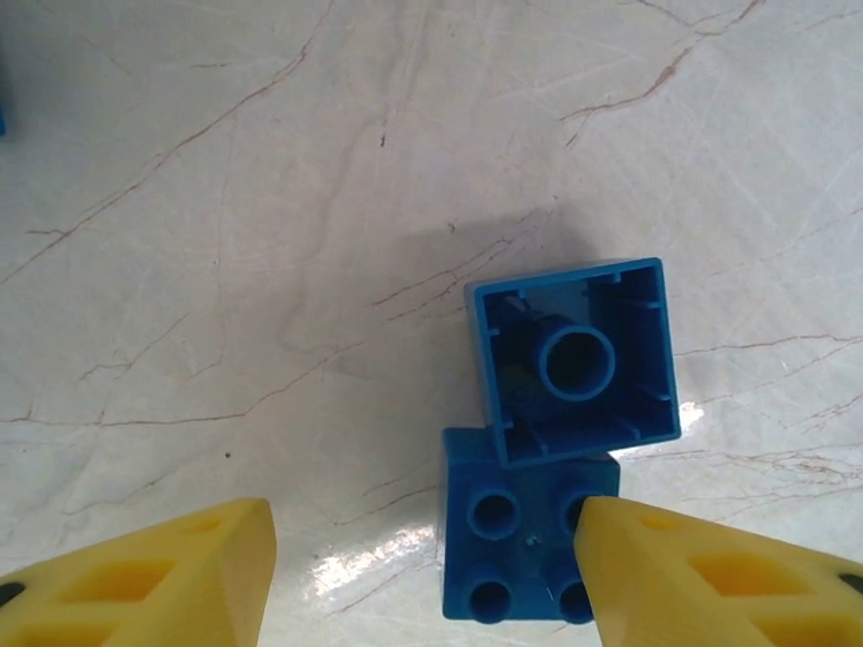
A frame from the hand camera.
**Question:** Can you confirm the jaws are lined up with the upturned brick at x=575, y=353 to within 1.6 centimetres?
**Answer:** No

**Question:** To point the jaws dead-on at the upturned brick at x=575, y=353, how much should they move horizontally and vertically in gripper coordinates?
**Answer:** Right 2.7 centimetres / up 2.5 centimetres

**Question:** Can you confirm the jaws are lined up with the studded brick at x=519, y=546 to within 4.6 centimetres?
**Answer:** Yes

